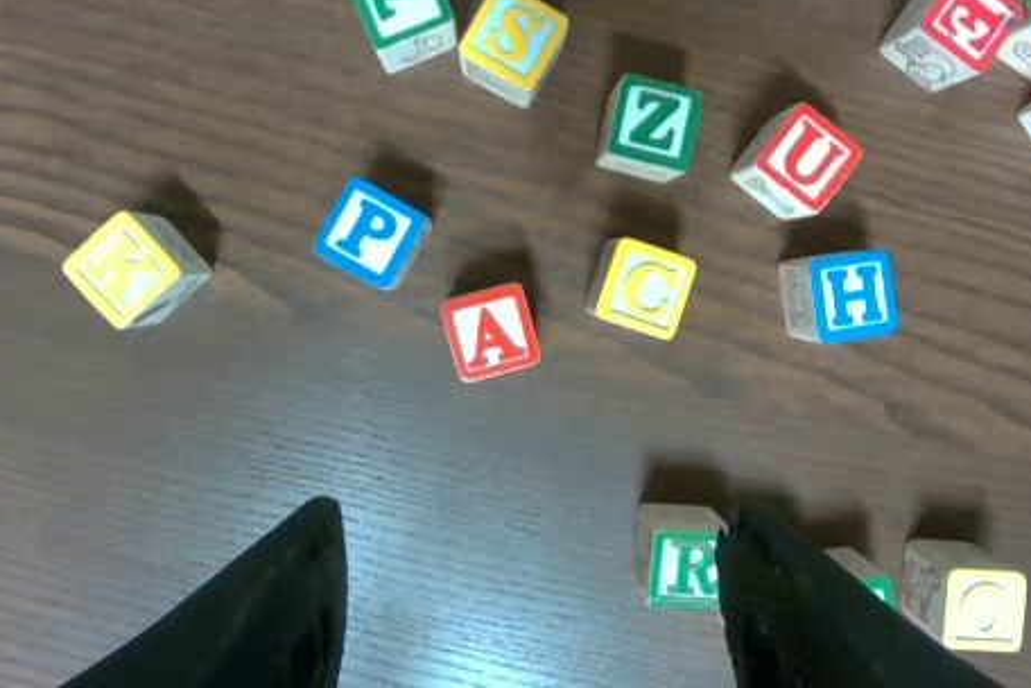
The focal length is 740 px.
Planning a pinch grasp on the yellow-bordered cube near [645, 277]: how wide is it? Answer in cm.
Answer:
3.3
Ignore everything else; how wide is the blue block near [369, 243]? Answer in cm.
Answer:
3.1
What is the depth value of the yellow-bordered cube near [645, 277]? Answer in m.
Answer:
0.261
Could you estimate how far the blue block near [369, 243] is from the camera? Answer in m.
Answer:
0.255
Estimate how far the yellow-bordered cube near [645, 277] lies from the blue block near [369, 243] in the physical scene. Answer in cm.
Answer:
9.7
